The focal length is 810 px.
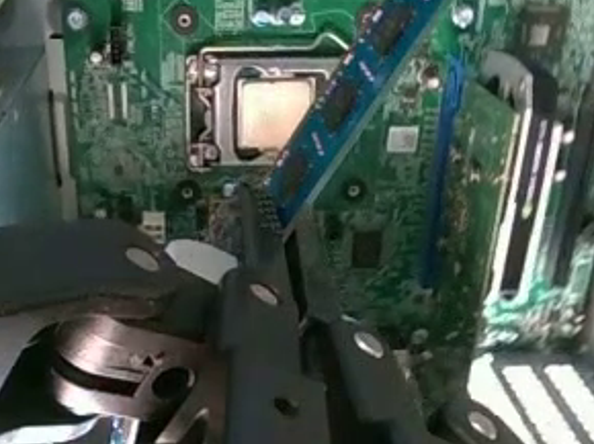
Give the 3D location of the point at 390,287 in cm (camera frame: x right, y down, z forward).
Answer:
(4.4, 3.2, 39.8)

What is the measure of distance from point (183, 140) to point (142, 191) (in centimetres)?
3.0

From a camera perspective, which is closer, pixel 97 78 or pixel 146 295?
pixel 146 295

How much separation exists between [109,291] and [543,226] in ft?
1.04

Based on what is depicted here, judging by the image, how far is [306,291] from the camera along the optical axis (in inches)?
5.55

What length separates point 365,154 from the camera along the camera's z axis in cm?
36.8

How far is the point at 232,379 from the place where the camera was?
3.78 inches

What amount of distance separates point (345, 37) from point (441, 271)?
4.31 inches

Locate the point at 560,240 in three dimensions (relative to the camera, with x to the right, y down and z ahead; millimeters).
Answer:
(121, 9, 391)

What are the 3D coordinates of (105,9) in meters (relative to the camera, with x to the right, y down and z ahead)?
(-0.077, -0.085, 0.327)

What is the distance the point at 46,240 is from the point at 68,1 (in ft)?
0.79

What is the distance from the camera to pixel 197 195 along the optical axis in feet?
1.20

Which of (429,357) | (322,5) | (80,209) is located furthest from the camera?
(429,357)

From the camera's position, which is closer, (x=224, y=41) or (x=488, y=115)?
(x=488, y=115)

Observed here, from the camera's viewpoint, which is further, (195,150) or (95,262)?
(195,150)

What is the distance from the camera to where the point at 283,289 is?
13.3cm

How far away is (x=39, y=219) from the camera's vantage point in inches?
12.63

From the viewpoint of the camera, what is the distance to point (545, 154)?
0.30 m

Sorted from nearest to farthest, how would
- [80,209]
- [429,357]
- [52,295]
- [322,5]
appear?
[52,295] → [322,5] → [80,209] → [429,357]

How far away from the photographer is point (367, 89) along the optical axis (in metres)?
0.17

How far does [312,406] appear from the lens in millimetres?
98
